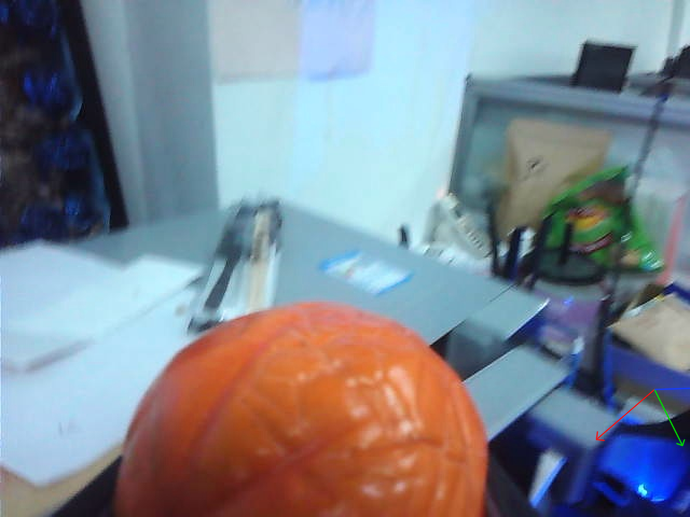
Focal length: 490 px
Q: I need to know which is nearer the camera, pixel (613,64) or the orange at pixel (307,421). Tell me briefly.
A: The orange at pixel (307,421), by the look of it.
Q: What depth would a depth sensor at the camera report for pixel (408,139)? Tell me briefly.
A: Approximately 91 cm.
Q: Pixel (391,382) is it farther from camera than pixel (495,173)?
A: No.
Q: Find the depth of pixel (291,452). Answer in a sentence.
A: It's roughly 6 cm from the lens.
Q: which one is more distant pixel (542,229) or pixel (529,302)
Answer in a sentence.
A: I'd go with pixel (542,229).
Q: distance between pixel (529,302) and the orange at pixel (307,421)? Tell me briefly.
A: About 33 cm.
